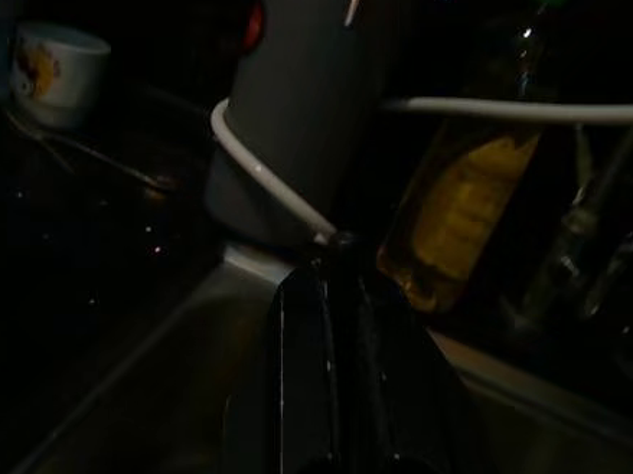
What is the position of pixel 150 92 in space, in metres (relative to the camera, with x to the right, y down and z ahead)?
(-0.171, -0.149, 0.592)

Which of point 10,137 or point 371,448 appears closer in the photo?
point 371,448

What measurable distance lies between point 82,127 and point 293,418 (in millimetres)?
557

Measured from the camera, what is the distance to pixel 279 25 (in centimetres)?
42.2

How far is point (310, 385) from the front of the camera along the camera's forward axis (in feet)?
0.243

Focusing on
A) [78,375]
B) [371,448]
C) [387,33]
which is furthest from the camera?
[387,33]

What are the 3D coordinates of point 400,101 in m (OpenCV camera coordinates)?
(0.069, -0.113, 0.487)

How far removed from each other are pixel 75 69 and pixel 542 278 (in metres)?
0.451

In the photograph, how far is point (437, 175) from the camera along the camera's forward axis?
49.1 cm

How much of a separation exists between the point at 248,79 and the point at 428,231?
0.633ft

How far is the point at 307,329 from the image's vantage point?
0.083 meters

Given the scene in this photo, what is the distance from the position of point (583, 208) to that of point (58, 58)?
470 millimetres

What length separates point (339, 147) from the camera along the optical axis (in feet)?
1.522

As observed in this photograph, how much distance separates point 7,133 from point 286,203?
0.263 meters

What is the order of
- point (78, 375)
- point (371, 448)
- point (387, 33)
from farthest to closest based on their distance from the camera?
point (387, 33), point (78, 375), point (371, 448)

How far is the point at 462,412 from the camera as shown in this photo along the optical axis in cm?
7.6

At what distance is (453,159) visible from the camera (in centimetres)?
48.0

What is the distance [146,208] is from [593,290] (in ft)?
1.159

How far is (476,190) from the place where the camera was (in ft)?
1.554

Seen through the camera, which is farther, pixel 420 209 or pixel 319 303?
pixel 420 209

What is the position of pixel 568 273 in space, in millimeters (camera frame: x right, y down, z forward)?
(199, 27, 479)

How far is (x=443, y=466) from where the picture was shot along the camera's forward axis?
68 millimetres

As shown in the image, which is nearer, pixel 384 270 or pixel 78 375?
pixel 78 375
